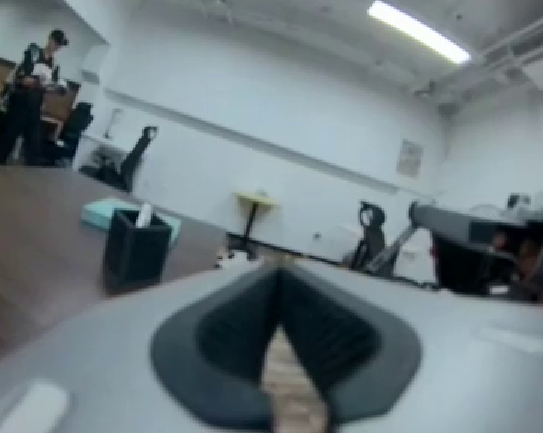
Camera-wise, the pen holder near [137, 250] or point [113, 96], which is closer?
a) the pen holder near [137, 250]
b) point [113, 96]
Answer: a
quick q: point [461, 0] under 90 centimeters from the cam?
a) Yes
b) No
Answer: b
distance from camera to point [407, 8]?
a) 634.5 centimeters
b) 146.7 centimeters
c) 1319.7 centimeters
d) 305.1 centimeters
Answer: b
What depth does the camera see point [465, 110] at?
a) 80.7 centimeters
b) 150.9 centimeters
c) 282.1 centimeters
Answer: c
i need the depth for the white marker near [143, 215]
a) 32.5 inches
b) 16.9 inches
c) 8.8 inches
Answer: b
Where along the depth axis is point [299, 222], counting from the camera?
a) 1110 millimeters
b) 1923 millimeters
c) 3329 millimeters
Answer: c
